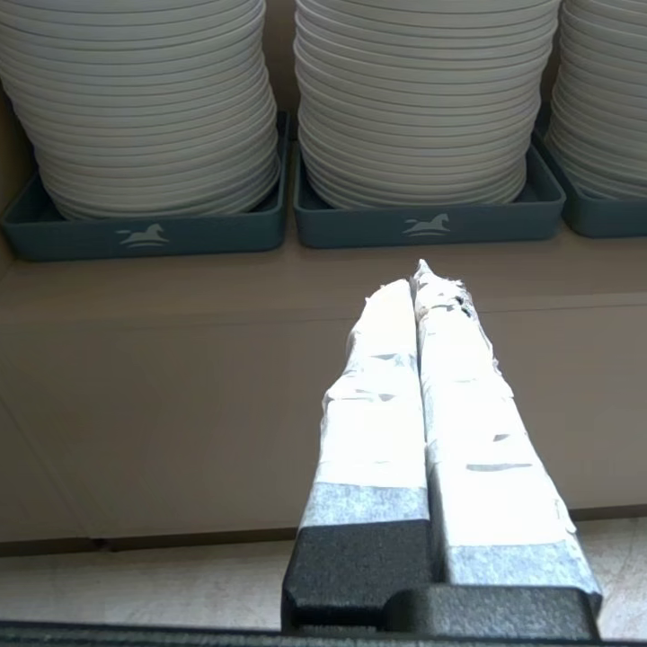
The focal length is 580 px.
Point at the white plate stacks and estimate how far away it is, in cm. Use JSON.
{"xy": [418, 100], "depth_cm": 46.7}
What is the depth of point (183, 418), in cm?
55.6
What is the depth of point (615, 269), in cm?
51.6
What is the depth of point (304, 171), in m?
0.600
